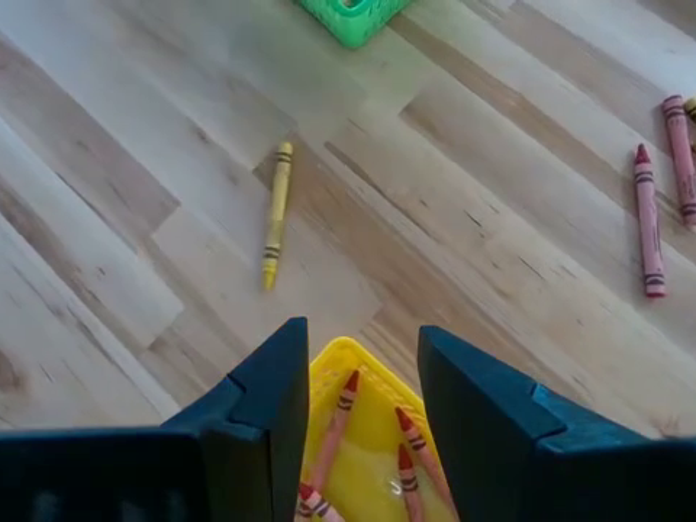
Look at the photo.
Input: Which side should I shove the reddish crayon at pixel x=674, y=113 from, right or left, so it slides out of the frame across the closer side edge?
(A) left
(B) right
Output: (A) left
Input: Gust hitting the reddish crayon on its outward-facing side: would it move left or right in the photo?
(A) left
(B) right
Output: (A) left
